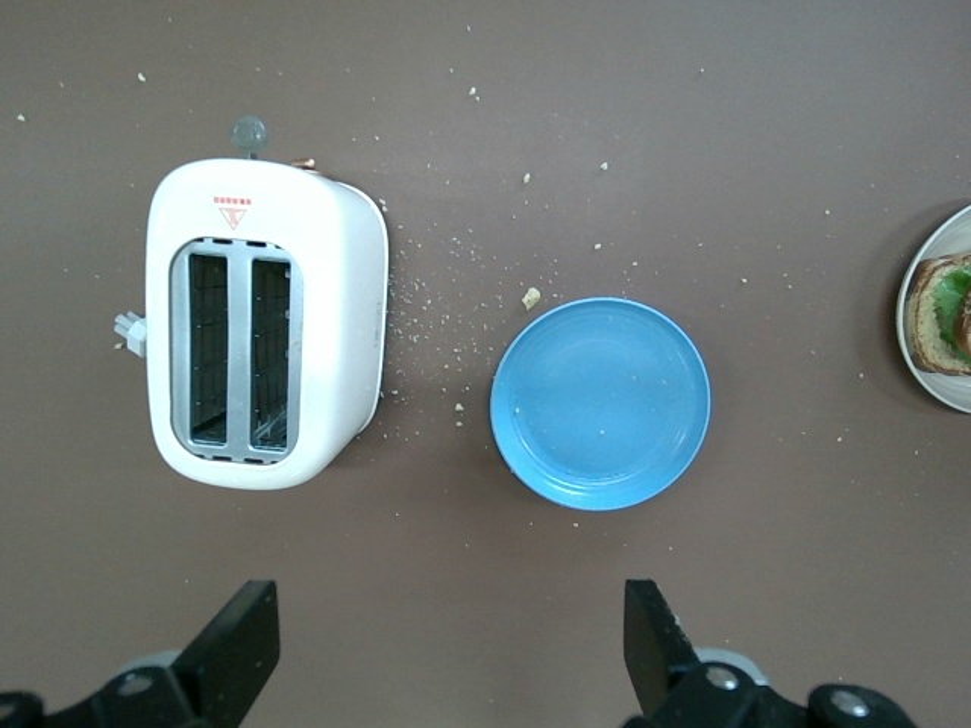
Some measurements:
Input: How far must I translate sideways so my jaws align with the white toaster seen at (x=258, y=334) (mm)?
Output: 147 millimetres to the left, more or less.
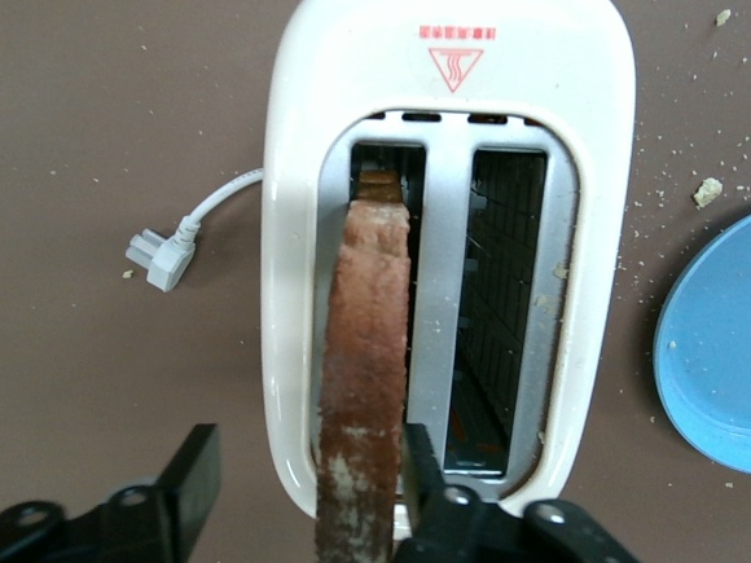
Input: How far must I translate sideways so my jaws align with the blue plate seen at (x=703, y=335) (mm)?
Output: 260 millimetres to the right, more or less.
